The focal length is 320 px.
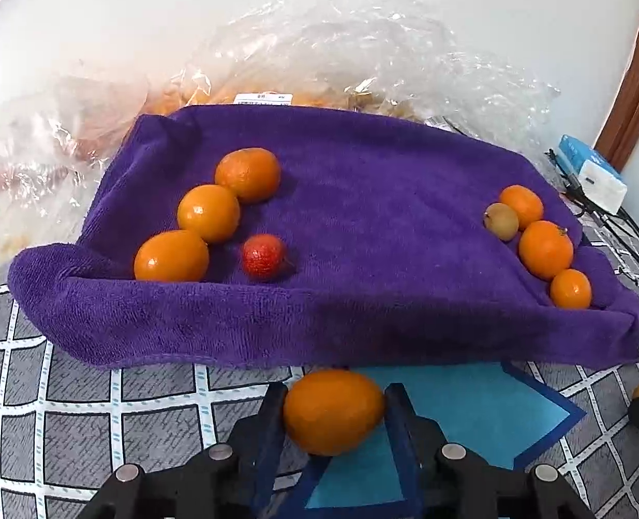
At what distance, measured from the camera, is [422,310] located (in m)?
0.114

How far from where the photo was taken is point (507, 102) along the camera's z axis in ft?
1.039

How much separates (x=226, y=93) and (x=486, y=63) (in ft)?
0.957

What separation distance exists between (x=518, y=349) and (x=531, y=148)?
0.349 meters

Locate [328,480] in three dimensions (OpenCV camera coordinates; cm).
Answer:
(0.3, 8.0, 9.6)

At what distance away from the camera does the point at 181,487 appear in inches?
2.14

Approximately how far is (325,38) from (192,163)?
20.8cm

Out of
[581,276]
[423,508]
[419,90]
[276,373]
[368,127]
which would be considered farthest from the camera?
[419,90]

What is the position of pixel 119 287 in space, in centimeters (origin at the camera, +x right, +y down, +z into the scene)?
(-7.5, 0.8, 10.2)

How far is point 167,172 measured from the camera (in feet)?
0.637

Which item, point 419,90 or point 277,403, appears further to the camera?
point 419,90

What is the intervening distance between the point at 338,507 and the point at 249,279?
0.110 meters

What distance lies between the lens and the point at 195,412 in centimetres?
10.9

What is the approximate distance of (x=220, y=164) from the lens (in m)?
0.184

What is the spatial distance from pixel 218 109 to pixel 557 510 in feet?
1.020

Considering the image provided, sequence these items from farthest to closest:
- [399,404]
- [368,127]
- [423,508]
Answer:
[368,127], [399,404], [423,508]

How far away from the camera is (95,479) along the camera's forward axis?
80mm

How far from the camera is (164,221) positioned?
173 mm

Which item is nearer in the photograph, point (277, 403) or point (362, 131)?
point (277, 403)

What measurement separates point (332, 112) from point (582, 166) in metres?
0.359

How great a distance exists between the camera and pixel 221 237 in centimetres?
15.9

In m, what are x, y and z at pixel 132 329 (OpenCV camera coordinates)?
(-0.074, 0.025, 0.107)
